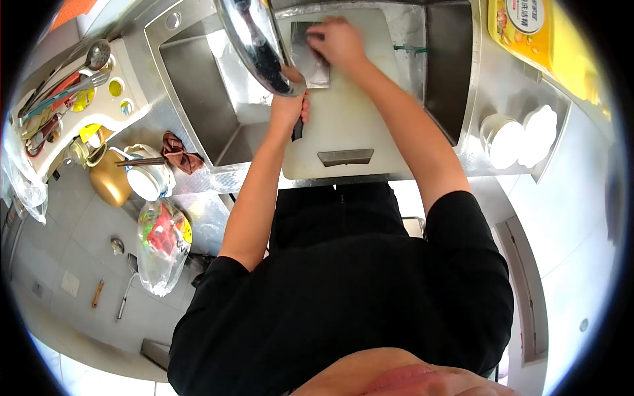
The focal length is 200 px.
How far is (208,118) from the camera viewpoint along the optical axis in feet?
1.547

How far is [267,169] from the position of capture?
1.189ft

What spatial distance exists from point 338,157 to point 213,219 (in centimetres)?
52.0

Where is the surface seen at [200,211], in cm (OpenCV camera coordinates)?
(-40.5, 6.4, 67.4)

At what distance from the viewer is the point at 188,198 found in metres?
0.635

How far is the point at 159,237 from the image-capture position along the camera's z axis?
0.560 metres

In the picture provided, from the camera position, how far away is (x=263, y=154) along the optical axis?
0.357 m

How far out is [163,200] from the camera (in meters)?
0.606

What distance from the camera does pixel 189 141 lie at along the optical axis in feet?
1.459

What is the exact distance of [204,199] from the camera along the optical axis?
0.615 meters

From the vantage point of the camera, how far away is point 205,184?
1.849 ft

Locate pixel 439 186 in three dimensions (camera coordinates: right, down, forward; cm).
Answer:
(19.9, -1.2, 26.7)

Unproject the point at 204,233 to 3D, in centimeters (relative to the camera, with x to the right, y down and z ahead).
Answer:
(-45.8, 17.0, 78.9)

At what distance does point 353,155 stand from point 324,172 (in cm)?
7.5
